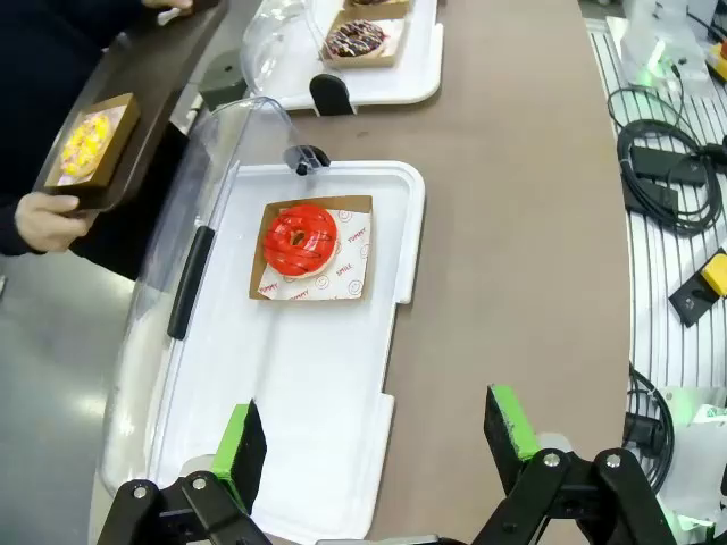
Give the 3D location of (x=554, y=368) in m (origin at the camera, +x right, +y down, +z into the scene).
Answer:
(0.203, 0.095, 0.397)

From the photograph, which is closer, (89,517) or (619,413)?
(619,413)

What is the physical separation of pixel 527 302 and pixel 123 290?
1912mm

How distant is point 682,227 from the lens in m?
0.520

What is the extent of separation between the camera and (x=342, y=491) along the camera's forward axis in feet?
1.295

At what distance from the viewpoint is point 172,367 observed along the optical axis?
298mm

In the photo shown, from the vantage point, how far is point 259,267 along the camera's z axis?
1.608ft

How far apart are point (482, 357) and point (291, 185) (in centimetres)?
32.4

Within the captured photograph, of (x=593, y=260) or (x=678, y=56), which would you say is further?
(x=678, y=56)

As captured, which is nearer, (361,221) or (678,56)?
(361,221)

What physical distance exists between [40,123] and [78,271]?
72.71 inches

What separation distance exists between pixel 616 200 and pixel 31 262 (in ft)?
9.907

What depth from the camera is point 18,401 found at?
1.756 metres

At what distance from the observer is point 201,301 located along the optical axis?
20.58 inches

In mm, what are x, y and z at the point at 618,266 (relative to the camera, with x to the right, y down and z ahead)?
(296, -14, 414)

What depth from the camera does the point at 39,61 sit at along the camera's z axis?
1.332ft

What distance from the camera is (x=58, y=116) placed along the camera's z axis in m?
0.475

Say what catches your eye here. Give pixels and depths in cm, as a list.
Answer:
- red donut (301,239): 49.0 cm
